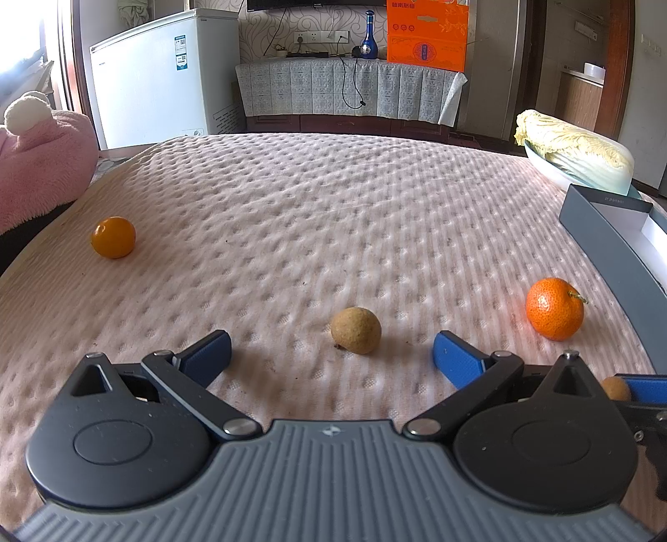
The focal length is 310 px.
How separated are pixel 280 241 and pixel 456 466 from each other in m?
0.198

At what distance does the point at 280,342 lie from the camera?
157mm

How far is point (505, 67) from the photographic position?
147.3cm

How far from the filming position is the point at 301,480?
43mm

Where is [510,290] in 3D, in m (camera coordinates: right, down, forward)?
(0.120, 0.020, 0.186)

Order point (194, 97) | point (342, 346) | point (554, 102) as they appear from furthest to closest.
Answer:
point (554, 102), point (194, 97), point (342, 346)

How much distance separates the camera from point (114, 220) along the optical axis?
19.5 cm

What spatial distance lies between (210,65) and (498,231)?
5.530ft

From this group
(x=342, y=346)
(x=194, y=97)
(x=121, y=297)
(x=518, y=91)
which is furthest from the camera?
(x=518, y=91)

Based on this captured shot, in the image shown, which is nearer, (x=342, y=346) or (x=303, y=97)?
(x=342, y=346)

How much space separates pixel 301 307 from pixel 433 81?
1.575 metres

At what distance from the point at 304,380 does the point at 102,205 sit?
0.301 meters

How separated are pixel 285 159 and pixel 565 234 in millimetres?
314

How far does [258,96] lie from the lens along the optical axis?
1.539 m

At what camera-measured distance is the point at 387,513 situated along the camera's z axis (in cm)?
3.5

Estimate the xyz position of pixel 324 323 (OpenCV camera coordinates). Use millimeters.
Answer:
(-5, 34, 168)

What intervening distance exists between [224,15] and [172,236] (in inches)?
72.07

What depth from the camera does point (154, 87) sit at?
4.284ft

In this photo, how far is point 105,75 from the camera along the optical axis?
1.226 meters

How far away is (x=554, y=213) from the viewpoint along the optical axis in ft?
0.884

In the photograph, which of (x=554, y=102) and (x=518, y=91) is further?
(x=554, y=102)

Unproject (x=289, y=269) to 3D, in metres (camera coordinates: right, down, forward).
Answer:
(-0.028, 0.005, 0.201)

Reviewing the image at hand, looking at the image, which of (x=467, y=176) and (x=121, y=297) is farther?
(x=467, y=176)
